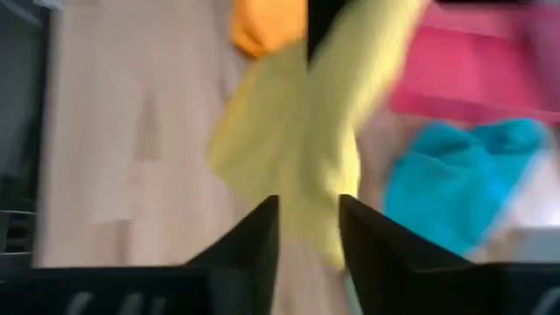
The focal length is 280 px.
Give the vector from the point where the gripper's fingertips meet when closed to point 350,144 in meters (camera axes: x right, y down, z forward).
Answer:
(0.021, -0.026, 0.031)

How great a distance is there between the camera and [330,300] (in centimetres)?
33.2

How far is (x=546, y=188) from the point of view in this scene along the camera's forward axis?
0.407 metres

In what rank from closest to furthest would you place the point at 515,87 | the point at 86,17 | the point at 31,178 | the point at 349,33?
the point at 349,33 → the point at 31,178 → the point at 86,17 → the point at 515,87

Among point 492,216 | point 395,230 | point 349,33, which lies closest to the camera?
point 395,230

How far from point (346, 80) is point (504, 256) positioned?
0.386 meters

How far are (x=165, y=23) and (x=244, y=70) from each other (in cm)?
13.7

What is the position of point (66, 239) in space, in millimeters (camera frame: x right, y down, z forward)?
(-248, 90, 317)

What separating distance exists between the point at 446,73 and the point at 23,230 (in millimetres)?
587

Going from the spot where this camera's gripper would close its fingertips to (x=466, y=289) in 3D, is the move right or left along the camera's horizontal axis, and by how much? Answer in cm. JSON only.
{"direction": "right", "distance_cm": 1.6}

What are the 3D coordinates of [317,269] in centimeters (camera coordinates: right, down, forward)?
(3.8, 13.2, 34.1)

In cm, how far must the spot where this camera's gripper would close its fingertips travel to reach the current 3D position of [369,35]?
8.8

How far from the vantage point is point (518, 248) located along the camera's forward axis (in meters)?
0.377

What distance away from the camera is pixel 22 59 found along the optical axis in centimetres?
37.0

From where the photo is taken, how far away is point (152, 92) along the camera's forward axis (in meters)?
0.379

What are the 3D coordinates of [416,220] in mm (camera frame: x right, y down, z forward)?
(170, 79, 367)

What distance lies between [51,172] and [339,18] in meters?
0.370

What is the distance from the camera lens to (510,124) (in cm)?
35.6

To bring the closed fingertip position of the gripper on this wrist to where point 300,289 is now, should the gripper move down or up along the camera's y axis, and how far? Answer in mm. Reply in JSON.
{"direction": "down", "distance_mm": 134}

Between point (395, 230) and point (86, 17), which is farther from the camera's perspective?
point (86, 17)

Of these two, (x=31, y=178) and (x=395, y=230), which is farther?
(x=31, y=178)

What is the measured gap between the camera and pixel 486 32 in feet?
1.544

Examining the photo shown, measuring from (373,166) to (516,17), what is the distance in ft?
1.280

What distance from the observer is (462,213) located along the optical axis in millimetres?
366

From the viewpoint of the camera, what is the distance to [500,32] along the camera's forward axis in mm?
473

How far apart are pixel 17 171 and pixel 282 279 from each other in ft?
1.082
